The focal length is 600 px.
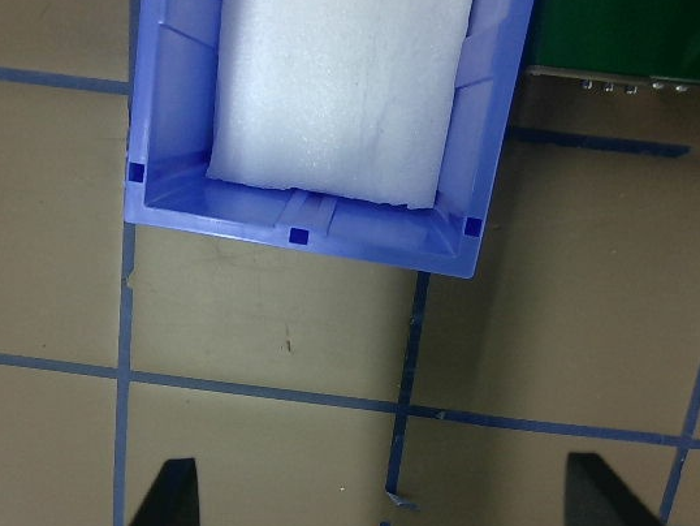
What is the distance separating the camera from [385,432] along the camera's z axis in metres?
0.525

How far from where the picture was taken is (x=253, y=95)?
422 millimetres

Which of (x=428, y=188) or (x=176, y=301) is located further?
(x=176, y=301)

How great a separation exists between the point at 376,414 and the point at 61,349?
276mm

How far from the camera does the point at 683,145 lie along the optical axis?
46.2 cm

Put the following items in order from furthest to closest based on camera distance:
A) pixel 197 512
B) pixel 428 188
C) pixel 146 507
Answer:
pixel 428 188
pixel 197 512
pixel 146 507

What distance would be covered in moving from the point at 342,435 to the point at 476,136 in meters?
0.299

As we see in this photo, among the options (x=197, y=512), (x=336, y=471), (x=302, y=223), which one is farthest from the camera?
(x=336, y=471)

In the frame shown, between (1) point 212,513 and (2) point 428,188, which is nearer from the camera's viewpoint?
(2) point 428,188

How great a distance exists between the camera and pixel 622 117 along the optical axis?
458 millimetres

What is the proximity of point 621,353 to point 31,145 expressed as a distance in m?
0.504

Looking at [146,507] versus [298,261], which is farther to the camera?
[298,261]

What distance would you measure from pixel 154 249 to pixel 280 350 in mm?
134

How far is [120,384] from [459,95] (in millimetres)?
366

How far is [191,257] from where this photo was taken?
19.23 inches

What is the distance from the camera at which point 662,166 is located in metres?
0.466

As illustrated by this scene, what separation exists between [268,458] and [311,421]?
0.054 metres

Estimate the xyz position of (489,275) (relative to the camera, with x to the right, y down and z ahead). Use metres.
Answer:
(0.112, 0.010, 0.489)

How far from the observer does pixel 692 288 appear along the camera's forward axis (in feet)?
1.608

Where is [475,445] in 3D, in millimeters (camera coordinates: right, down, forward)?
(108, 158, 528)

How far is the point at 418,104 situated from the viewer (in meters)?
0.423

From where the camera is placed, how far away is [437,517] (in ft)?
1.790

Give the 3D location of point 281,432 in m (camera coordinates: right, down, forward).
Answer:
(-0.060, 0.148, 0.527)
